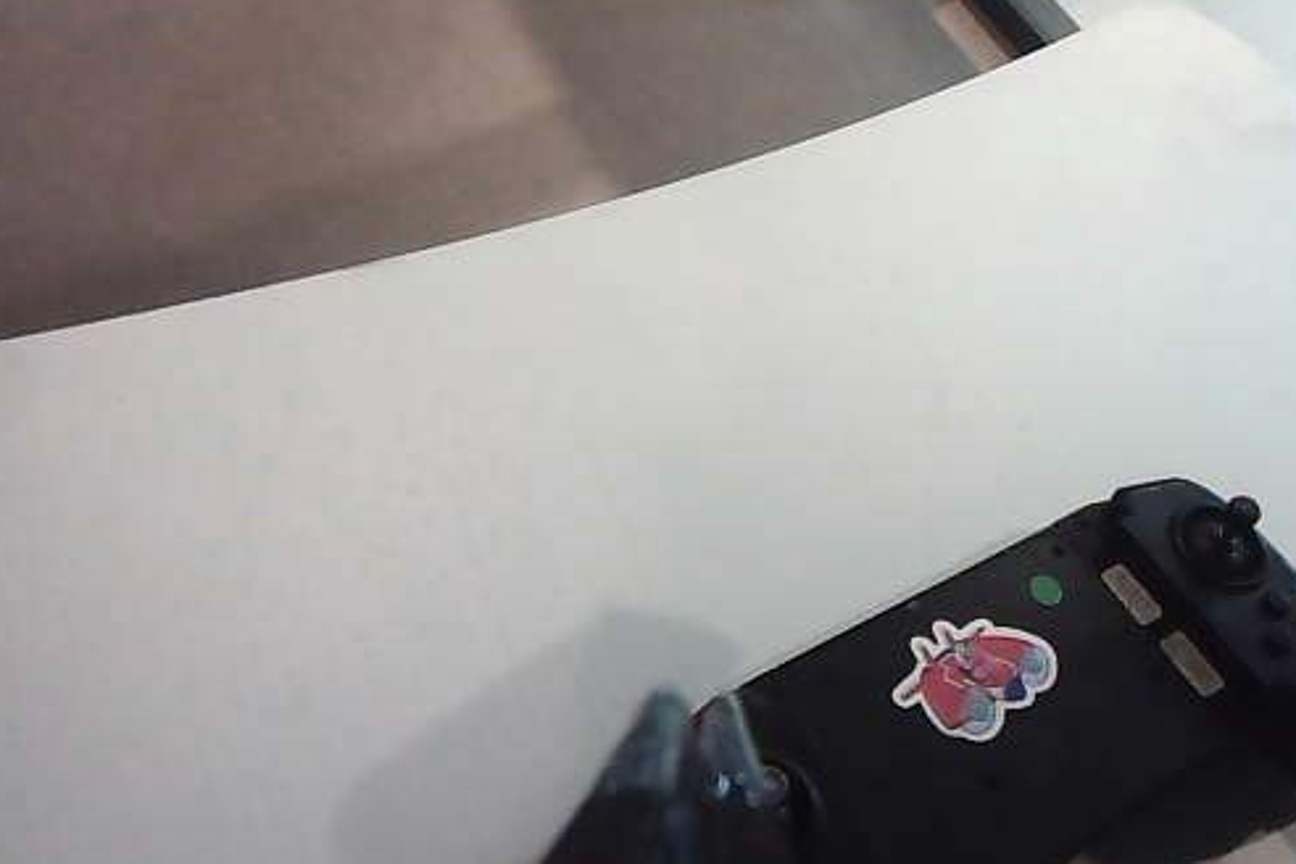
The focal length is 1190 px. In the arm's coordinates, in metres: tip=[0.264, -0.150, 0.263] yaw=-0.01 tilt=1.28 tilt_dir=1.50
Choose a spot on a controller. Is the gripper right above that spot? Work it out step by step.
Controller: pixel (1073, 686)
Spot straight below the gripper: below the picture
Gap right in the picture ≈ 0.135 m
Gap up in the picture ≈ 0.118 m
Picture right, in the arm's axes = (cos(yaw), sin(yaw)) = (cos(-0.01), sin(-0.01)) = (1.000, -0.010)
Picture up, in the arm's axes = (-sin(yaw), cos(yaw)) = (0.010, 1.000)
Move = gap right × picture right + gap up × picture up = 0.135 × (1.000, -0.010) + 0.118 × (0.010, 1.000) = (0.136, 0.117) m
Target = tip + move = (0.264, -0.150) + (0.136, 0.117) = (0.400, -0.033) m
Distance to move = √(0.136² + 0.117²) = 0.179 m
Lined up (within 0.02 m)? 0.179 ≥ 0.02, so no
